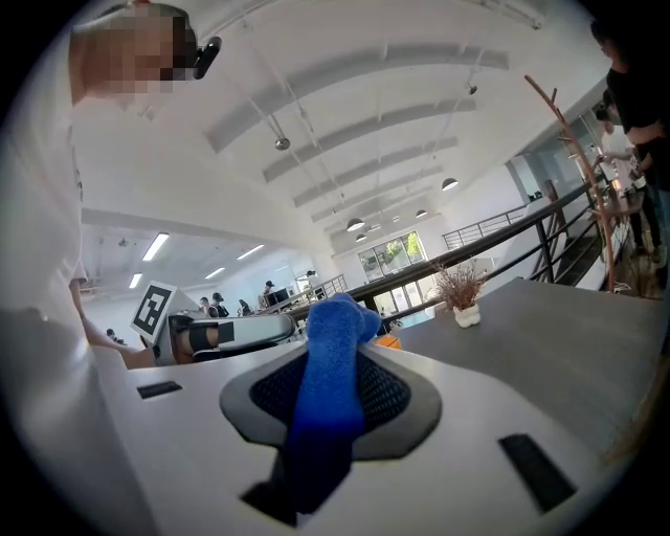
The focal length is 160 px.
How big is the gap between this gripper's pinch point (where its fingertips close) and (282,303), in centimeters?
278.8

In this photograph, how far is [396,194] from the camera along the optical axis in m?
5.91

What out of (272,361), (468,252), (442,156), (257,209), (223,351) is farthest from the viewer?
(442,156)

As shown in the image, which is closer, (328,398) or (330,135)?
(328,398)

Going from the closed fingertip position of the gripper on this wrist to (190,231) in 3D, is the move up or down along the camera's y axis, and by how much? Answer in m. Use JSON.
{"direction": "up", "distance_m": 0.439}

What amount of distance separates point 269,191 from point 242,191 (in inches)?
45.48

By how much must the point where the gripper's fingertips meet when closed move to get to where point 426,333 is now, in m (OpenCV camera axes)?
(0.417, 0.251, 0.509)

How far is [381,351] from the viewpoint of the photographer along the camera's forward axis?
3.28 inches

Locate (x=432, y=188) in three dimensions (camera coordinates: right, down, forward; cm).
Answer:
(418.8, -324.9, 573.0)

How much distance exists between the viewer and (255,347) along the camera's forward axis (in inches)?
5.55

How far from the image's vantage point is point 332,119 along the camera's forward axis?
234.7 cm

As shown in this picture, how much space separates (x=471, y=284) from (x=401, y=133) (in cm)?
434.8

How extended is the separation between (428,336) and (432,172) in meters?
6.50

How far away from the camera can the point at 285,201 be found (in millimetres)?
4197

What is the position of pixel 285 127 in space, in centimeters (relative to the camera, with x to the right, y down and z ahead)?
(-85.4, -240.5, 217.6)

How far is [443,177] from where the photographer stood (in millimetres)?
4927

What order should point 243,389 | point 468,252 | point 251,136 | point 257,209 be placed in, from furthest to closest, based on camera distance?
point 257,209, point 251,136, point 468,252, point 243,389

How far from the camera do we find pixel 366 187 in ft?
16.96

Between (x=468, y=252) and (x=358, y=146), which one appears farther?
(x=358, y=146)

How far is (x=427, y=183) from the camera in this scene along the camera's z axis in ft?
17.92

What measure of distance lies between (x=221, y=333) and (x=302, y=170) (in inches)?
160.33

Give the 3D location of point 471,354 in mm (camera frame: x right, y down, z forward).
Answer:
(431, 280, 365)

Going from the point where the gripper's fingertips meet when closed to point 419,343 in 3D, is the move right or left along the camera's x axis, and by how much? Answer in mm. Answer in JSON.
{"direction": "right", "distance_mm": 354}

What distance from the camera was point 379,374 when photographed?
69 mm

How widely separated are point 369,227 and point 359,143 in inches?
159.27

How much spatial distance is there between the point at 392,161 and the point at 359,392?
5287 mm
